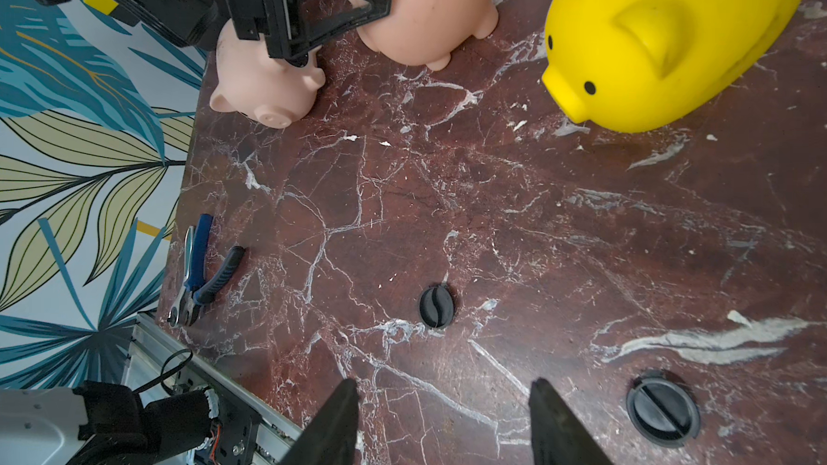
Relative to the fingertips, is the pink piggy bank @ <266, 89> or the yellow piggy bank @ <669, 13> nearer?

The yellow piggy bank

